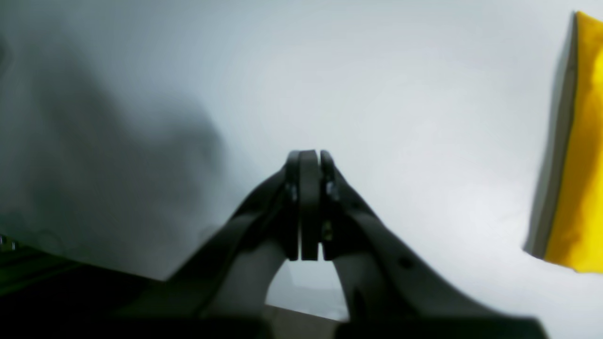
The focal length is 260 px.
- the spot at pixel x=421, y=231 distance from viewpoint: 203mm
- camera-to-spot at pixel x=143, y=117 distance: 247mm
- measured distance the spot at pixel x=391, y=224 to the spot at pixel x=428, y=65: 130mm
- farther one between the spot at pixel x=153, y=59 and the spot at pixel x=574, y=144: the spot at pixel x=153, y=59
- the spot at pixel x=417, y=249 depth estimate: 204mm
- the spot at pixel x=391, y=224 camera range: 207mm
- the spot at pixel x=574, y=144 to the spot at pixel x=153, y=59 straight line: 359mm
